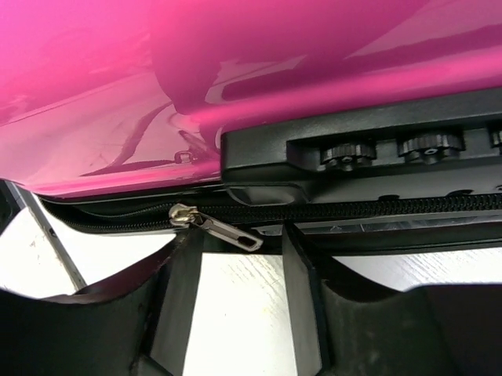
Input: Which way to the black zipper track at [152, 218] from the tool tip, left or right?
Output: Left.
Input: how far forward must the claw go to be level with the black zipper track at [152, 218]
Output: Around 0.8 centimetres.
